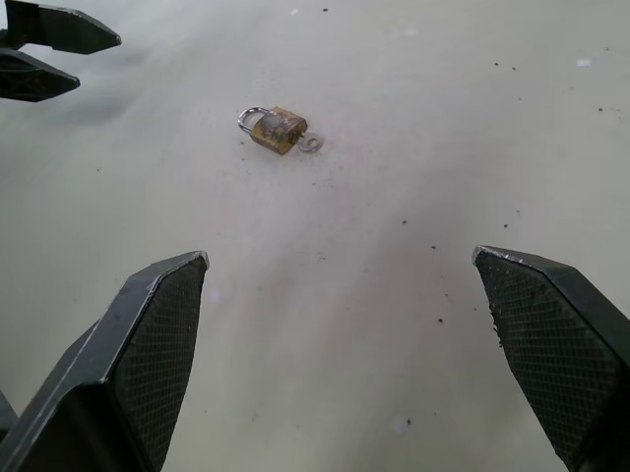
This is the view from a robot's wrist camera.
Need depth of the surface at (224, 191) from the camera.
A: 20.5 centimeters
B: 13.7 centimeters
A: 20.5 centimeters

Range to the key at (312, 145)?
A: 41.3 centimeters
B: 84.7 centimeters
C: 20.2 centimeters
C: 20.2 centimeters

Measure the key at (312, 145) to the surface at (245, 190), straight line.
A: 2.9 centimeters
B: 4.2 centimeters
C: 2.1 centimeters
B: 4.2 centimeters

